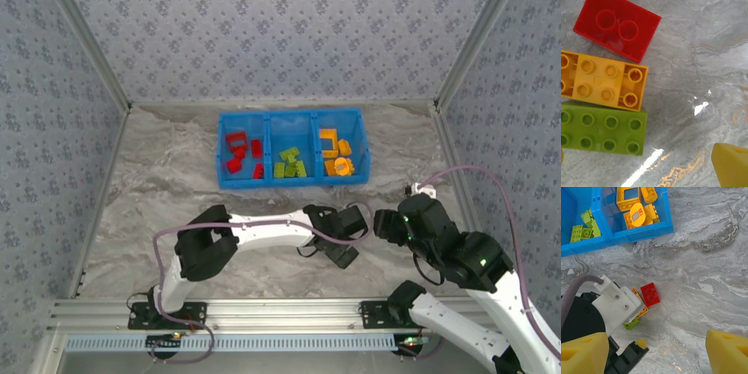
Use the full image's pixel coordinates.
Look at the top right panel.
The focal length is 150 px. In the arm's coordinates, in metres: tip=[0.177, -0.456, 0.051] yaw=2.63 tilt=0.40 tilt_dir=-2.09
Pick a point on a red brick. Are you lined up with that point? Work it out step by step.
Red brick: at (617, 29)
Going straight down, the gripper lands at: (636, 144)
Offset right in the image ≈ -0.012 m
Offset up in the image ≈ 0.077 m
Image right, in the arm's axes = (cos(yaw), sin(yaw)) = (cos(2.63), sin(2.63)) = (-0.872, 0.490)
Image up, in the arm's axes = (-sin(yaw), cos(yaw)) = (-0.490, -0.872)
Move = offset right × image right + offset up × image up = -0.012 × (-0.872, 0.490) + 0.077 × (-0.490, -0.872) = (-0.027, -0.073) m
New position = tip + move = (0.177, -0.456) + (-0.027, -0.073) = (0.150, -0.529) m
Length of the move = √((-0.027)² + (-0.073)²) = 0.078 m
Lined up (within 0.02 m)? 0.078 ≥ 0.02, so no
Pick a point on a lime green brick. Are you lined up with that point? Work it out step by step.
Lime green brick: at (600, 127)
Going straight down, the gripper lands at: (636, 144)
Offset right in the image ≈ -0.025 m
Offset up in the image ≈ 0.011 m
Image right, in the arm's axes = (cos(yaw), sin(yaw)) = (cos(2.63), sin(2.63)) = (-0.872, 0.490)
Image up, in the arm's axes = (-sin(yaw), cos(yaw)) = (-0.490, -0.872)
Move = offset right × image right + offset up × image up = -0.025 × (-0.872, 0.490) + 0.011 × (-0.490, -0.872) = (0.016, -0.022) m
New position = tip + move = (0.177, -0.456) + (0.016, -0.022) = (0.193, -0.478) m
Length of the move = √(0.016² + (-0.022)²) = 0.027 m
Lined up (within 0.02 m)? 0.027 ≥ 0.02, so no
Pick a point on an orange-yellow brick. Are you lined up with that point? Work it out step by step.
Orange-yellow brick: at (599, 80)
Going straight down, the gripper lands at: (636, 144)
Offset right in the image ≈ -0.024 m
Offset up in the image ≈ 0.044 m
Image right, in the arm's axes = (cos(yaw), sin(yaw)) = (cos(2.63), sin(2.63)) = (-0.872, 0.490)
Image up, in the arm's axes = (-sin(yaw), cos(yaw)) = (-0.490, -0.872)
Move = offset right × image right + offset up × image up = -0.024 × (-0.872, 0.490) + 0.044 × (-0.490, -0.872) = (-0.001, -0.050) m
New position = tip + move = (0.177, -0.456) + (-0.001, -0.050) = (0.176, -0.506) m
Length of the move = √((-0.001)² + (-0.050)²) = 0.050 m
Lined up (within 0.02 m)? 0.050 ≥ 0.02, so no
